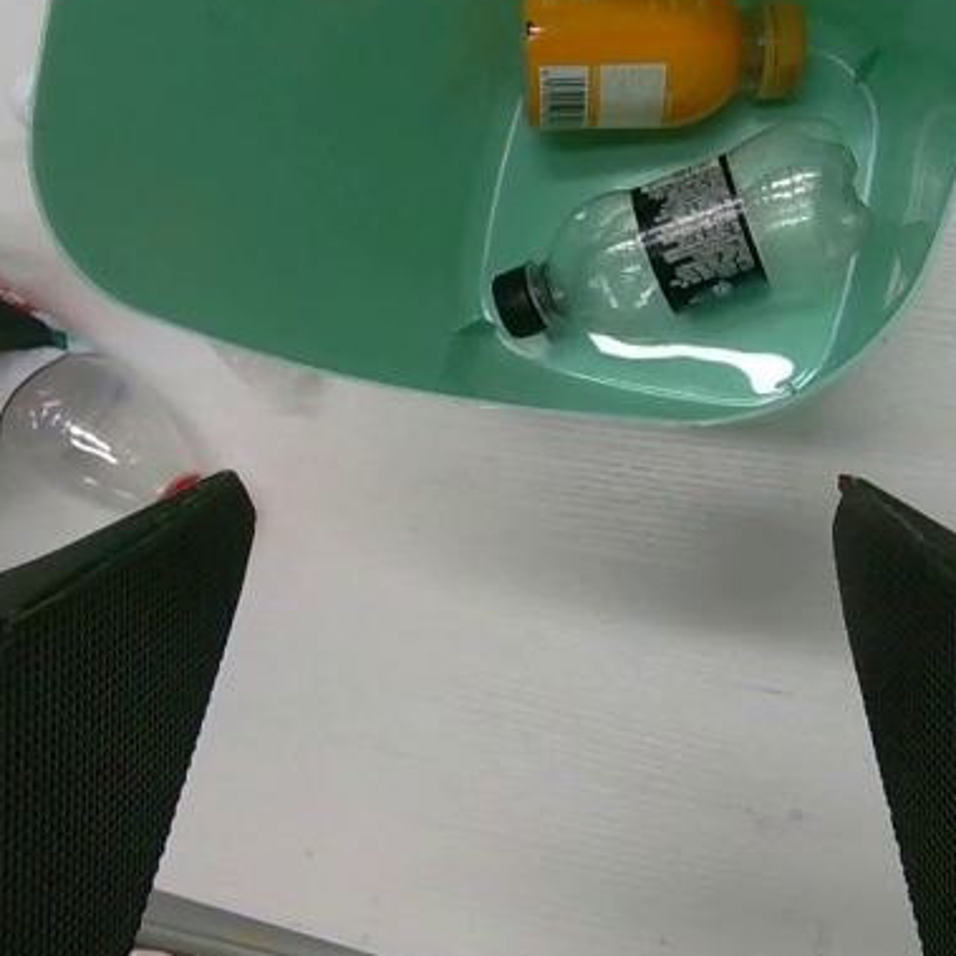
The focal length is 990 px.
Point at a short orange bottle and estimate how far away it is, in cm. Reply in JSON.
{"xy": [626, 51], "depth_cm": 39.0}
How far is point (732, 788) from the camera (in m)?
0.424
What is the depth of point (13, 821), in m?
0.089
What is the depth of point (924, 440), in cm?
41.6
